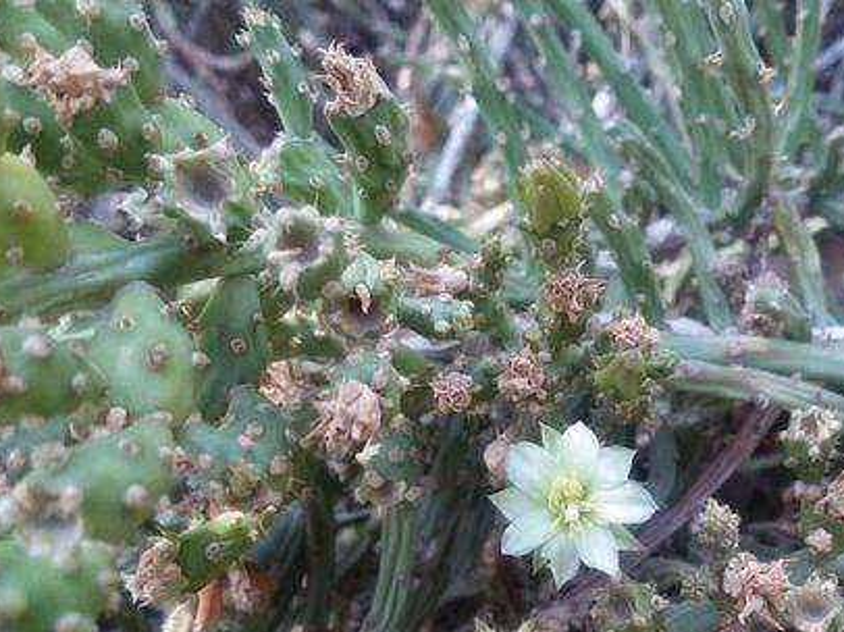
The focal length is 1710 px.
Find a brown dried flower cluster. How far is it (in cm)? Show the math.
Position in the image: (71, 82)
Endpoints: (25, 71), (123, 84)
Apparent size = √((123 − 25)² + (84 − 71)²) = 99 px
Actual size ≈ 2.0 cm
Depth = focal length × actual size ÷ apparent size = 1710 × 2.0 ÷ 99 = 34.5 cm
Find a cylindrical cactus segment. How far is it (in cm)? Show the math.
Position in the image: (366, 132)
Endpoints: (337, 44), (385, 213)
Apparent size = √((385 − 337)² + (213 − 44)²) = 176 px
Actual size ≈ 3.9 cm
Depth = focal length × actual size ÷ apparent size = 1710 × 3.9 ÷ 176 = 37.9 cm
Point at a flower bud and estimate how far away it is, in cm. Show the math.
Position in the image: (551, 206)
Endpoints: (541, 159), (560, 256)
Apparent size = √((560 − 541)² + (256 − 159)²) = 99 px
Actual size ≈ 2.2 cm
Depth = focal length × actual size ÷ apparent size = 1710 × 2.2 ÷ 99 = 38.0 cm
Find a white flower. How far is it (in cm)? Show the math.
Position in the image: (570, 502)
Endpoints: (508, 458), (637, 547)
Apparent size = √((637 − 508)² + (547 − 458)²) = 157 px
Actual size ≈ 3.4 cm
Depth = focal length × actual size ÷ apparent size = 1710 × 3.4 ÷ 157 = 37.0 cm
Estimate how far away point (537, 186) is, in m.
0.376
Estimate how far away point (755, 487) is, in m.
0.494
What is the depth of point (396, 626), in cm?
43.4
